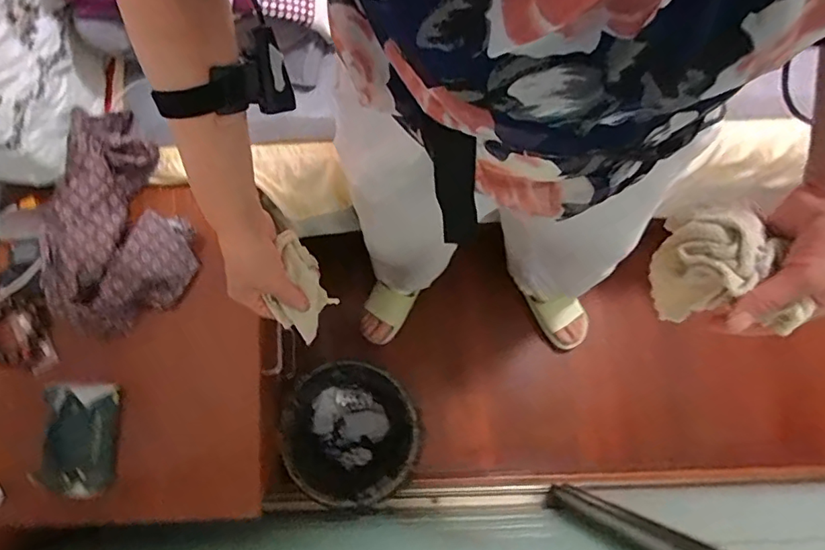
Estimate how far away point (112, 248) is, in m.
0.746
